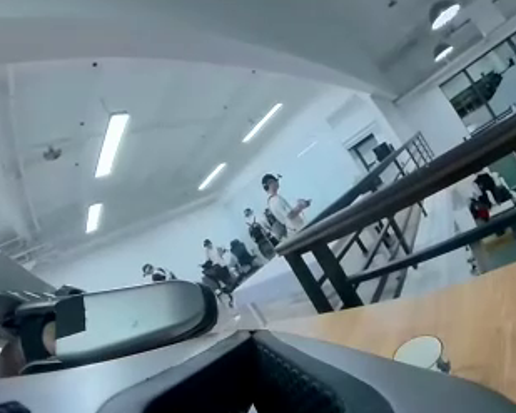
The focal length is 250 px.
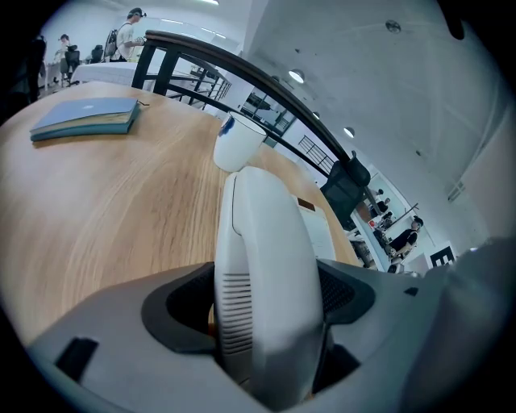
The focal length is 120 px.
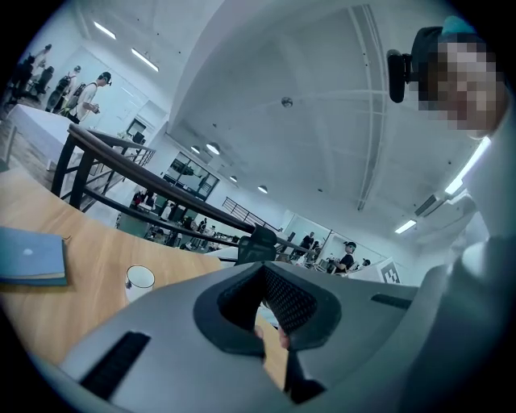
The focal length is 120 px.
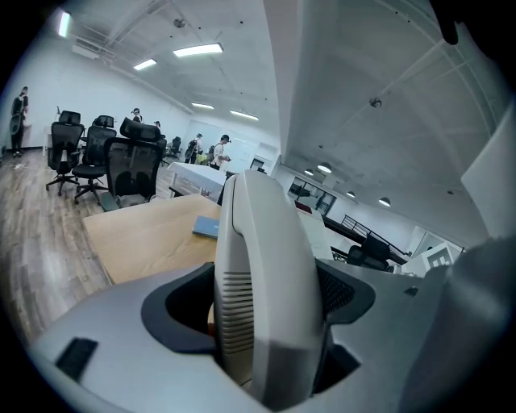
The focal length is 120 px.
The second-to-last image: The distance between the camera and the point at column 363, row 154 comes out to 2.40 m.
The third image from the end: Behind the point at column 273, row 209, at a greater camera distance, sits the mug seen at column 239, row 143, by 0.09 m.
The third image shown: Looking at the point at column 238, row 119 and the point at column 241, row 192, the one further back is the point at column 241, row 192.
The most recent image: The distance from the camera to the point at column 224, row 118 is 4.96 m.
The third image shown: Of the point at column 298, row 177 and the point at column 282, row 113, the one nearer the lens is the point at column 282, row 113.
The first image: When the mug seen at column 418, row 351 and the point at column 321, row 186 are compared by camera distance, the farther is the point at column 321, row 186.
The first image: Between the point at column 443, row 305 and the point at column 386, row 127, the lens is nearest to the point at column 443, row 305.
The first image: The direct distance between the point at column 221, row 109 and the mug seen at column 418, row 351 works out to 5.34 m.
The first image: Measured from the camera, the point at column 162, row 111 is 3.98 m away.
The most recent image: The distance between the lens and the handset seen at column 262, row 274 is 0.06 m.
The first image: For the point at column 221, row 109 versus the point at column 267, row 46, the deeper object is the point at column 221, row 109.
